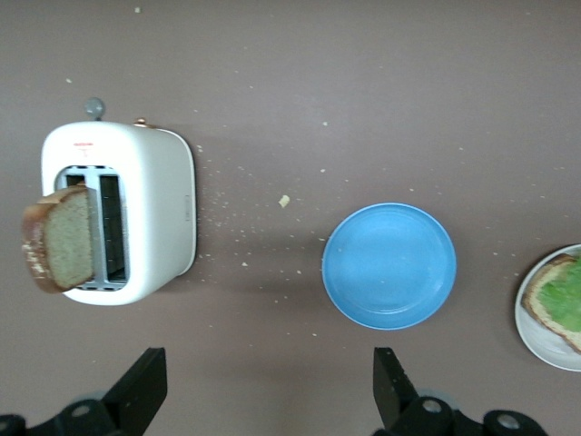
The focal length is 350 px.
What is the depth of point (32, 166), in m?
0.578
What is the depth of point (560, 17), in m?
0.480
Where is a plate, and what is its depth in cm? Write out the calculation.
Position in the image: (390, 256)
Edges: (322, 266), (456, 266)
Apparent size = 456 - 322 = 134 px
Actual size ≈ 19.9 cm
Depth = focal length · actual size / apparent size = 350 · 19.9 / 134 = 52.0 cm
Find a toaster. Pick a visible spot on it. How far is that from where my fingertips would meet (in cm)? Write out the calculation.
Where the fingertips would meet: pixel (271, 355), depth ≈ 16.4 cm
Toaster: pixel (133, 167), depth ≈ 39.7 cm
Ahead = object depth - fingertip depth = 39.7 - 16.4 = 23.3 cm
Right of the fingertips ≈ -17.0 cm
Down from the fingertips ≈ -12.4 cm
Total distance = √(ahead² + right² + down²) = √(23.3² + (-17.0)² + (-12.4)²) = 31.4 cm
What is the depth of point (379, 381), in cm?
14.0
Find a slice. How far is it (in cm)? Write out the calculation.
Position in the image: (57, 249)
Edges: (53, 193), (59, 291)
Apparent size = √((59 - 53)² + (291 - 193)²) = 98 px
Actual size ≈ 10.3 cm
Depth = focal length · actual size / apparent size = 350 · 10.3 / 98 = 36.8 cm
